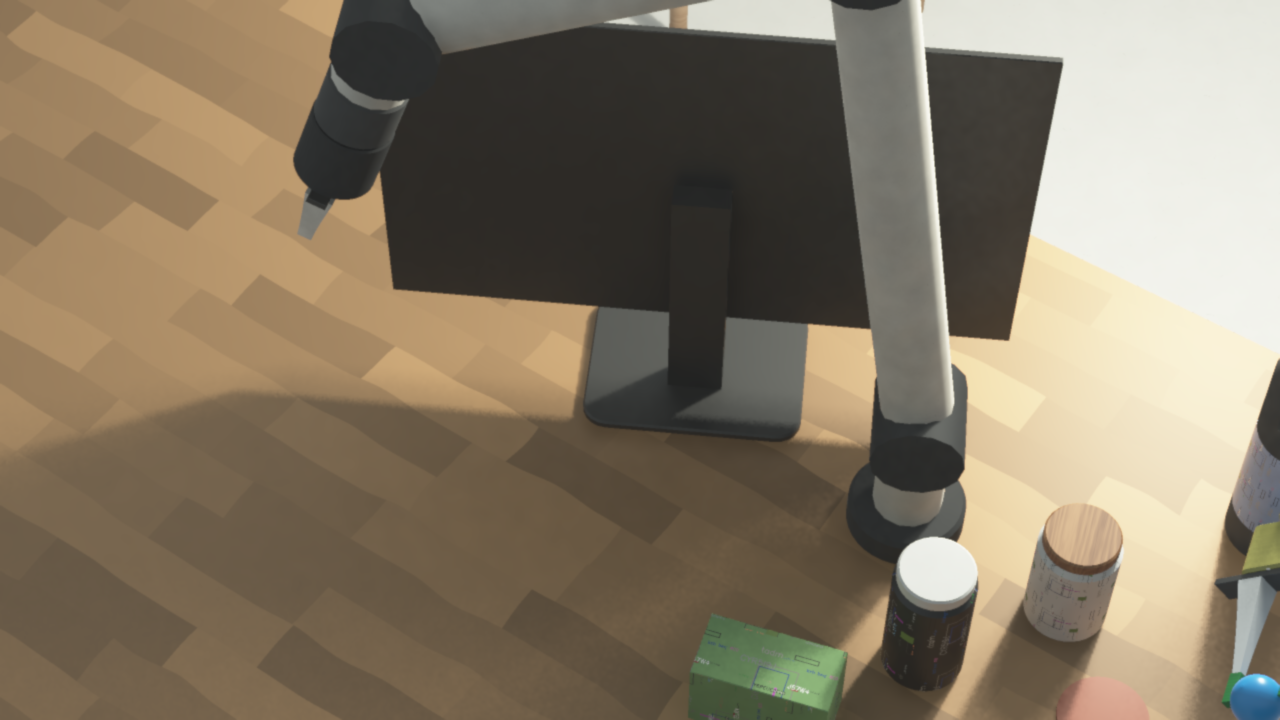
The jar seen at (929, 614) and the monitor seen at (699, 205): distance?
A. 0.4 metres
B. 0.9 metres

A

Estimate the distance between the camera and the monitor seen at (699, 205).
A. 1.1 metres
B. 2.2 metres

B

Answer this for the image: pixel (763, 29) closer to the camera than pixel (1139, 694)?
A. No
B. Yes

A

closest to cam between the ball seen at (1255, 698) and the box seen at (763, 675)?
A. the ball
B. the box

A

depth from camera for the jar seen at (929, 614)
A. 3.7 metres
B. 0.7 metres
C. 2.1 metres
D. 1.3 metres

C

